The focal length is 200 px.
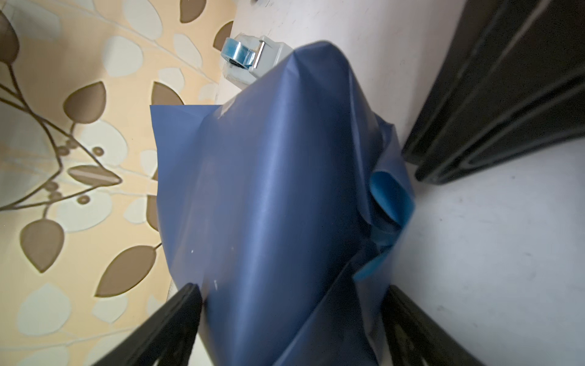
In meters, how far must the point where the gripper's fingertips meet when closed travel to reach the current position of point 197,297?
0.043

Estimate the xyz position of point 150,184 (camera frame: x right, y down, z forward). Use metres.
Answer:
(-0.315, 0.004, 0.451)

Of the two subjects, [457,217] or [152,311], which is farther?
[152,311]

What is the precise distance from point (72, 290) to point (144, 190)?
0.202m

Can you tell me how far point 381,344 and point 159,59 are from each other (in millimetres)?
592

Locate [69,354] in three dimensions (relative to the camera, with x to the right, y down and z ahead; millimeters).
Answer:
(-415, 300, 379)

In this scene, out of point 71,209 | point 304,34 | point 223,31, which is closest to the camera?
point 304,34

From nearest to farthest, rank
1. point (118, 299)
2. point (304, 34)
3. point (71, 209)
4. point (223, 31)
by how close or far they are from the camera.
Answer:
point (304, 34) → point (71, 209) → point (118, 299) → point (223, 31)

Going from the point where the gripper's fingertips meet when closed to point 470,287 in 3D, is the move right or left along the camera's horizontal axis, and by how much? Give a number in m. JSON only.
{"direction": "right", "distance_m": 0.077}

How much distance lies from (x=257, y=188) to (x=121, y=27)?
558 mm

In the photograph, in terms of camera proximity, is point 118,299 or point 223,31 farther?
point 223,31

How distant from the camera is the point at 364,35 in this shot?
163 mm

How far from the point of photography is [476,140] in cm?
6.4

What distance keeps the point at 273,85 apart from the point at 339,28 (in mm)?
150

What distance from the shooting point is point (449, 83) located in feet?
0.201

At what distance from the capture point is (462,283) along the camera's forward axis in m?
0.088

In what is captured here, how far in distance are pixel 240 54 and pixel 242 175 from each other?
8.28 inches

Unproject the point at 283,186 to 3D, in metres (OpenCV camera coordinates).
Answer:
(-0.003, 0.002, 0.077)

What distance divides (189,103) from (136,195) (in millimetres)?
228

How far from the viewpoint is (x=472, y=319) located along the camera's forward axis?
0.084 metres

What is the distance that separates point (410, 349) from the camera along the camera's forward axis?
7.7 cm

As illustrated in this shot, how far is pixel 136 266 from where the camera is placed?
1.438ft

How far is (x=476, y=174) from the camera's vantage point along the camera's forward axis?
0.093 metres

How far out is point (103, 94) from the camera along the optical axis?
40.1 cm

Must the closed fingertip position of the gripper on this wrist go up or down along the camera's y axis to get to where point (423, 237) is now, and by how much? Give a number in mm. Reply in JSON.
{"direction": "up", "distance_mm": 25}

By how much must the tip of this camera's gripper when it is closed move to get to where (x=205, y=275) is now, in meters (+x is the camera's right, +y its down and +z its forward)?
(-0.042, -0.008, 0.007)

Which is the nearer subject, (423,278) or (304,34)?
(423,278)
